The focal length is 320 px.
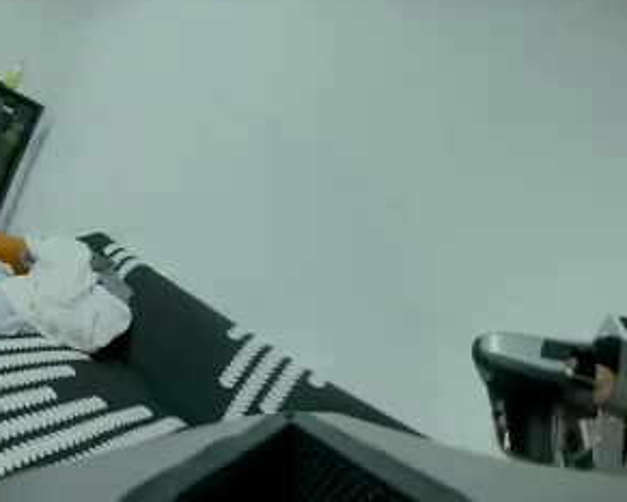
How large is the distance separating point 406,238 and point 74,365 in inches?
35.38

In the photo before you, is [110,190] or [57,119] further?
[57,119]

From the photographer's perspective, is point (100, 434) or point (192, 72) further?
point (192, 72)

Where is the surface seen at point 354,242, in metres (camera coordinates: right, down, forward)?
(0.108, -0.023, 0.856)

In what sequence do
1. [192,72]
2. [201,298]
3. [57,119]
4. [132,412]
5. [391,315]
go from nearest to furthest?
[132,412] → [391,315] → [201,298] → [192,72] → [57,119]

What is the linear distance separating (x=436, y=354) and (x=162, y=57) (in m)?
1.38

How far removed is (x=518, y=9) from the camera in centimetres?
83.9

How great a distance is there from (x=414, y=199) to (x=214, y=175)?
1.941 feet

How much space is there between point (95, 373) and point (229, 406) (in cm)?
35.0

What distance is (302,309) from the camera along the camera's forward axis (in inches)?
33.73

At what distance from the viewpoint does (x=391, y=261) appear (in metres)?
0.83

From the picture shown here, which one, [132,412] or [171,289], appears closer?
[132,412]

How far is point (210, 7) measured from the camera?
1.06 m

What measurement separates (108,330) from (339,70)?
1.02 metres

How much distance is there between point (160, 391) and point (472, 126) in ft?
3.68

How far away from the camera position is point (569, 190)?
766 mm

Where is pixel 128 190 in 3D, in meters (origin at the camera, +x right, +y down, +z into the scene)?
(-0.644, -0.215, 1.015)

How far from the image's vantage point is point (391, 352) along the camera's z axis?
31.62 inches

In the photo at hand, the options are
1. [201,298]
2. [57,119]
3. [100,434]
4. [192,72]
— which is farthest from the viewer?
[57,119]

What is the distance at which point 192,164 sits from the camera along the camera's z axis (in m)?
0.98

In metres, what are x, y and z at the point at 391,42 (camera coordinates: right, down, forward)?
(0.251, -0.647, 0.906)

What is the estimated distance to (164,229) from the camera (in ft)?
3.17

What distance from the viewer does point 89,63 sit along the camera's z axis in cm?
115.5
